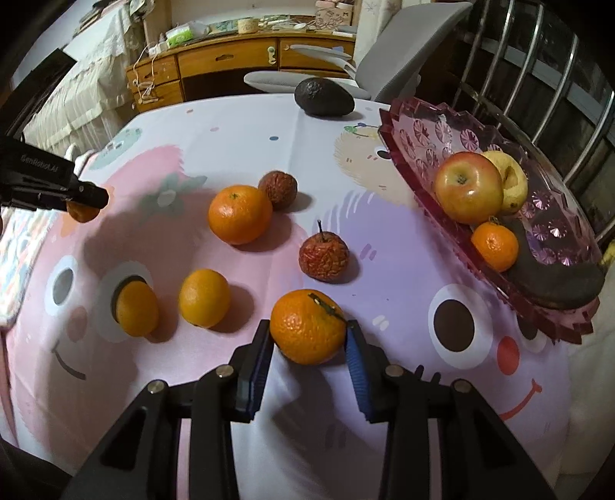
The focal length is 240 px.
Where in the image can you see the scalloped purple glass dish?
(431, 131)

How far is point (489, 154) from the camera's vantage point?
0.541ft

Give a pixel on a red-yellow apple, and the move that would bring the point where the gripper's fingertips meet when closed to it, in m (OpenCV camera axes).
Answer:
(468, 187), offset (0.127, -0.098, 0.020)

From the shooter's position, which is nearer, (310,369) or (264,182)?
(310,369)

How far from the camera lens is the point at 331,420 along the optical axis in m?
0.11

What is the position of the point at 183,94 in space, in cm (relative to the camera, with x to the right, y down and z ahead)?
(-63.9, -87.2, 83.5)

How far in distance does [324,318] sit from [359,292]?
2.27 inches

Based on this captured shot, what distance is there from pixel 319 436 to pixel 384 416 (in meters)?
0.07

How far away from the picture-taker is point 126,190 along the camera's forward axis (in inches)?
7.83

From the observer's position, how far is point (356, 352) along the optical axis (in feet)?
0.30

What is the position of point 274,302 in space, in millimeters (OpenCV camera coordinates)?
(-22, 24, 149)

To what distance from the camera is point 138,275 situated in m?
0.15

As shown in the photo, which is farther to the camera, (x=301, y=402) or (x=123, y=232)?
(x=123, y=232)

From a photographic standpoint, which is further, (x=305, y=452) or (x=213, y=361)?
(x=213, y=361)

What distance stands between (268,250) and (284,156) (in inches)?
4.59

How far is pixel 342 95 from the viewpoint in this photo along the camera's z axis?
0.818ft

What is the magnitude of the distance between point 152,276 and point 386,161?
9.95 inches

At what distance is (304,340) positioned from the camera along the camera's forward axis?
10.2cm

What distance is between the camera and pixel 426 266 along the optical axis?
168 mm
